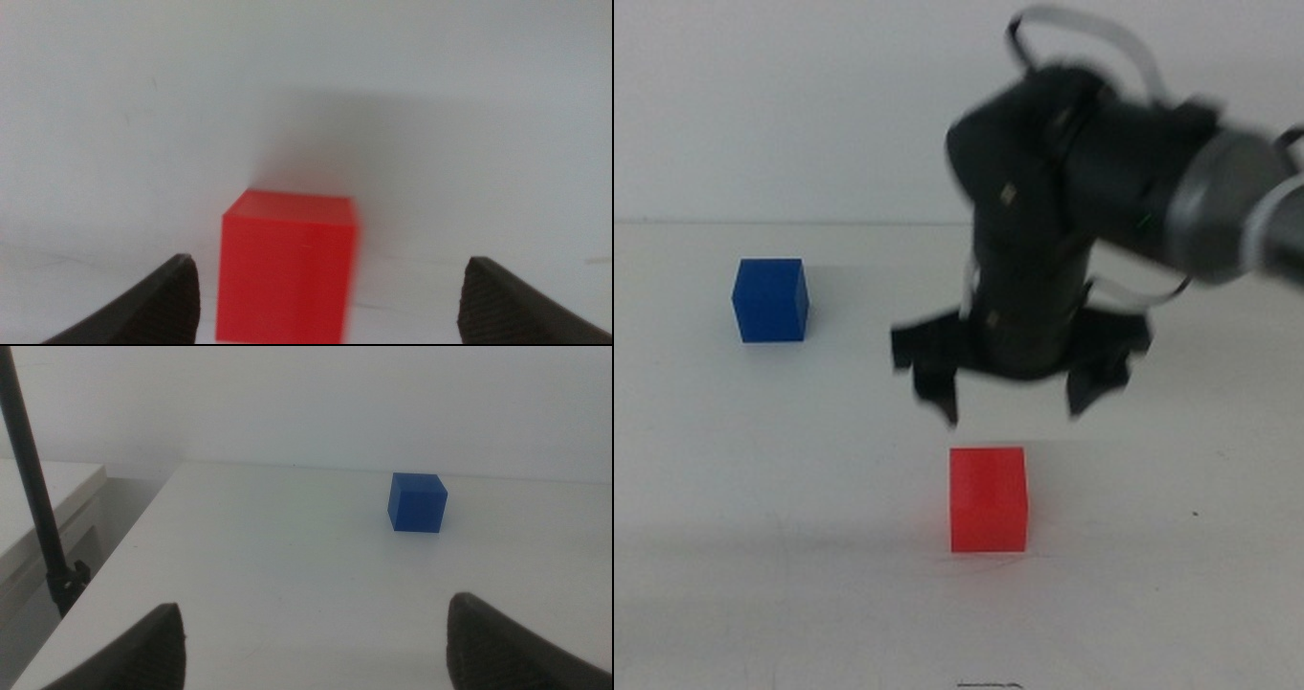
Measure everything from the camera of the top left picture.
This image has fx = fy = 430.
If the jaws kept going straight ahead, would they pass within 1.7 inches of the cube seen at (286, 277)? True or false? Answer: True
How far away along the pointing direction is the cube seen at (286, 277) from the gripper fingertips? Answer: 0.03 meters ahead.
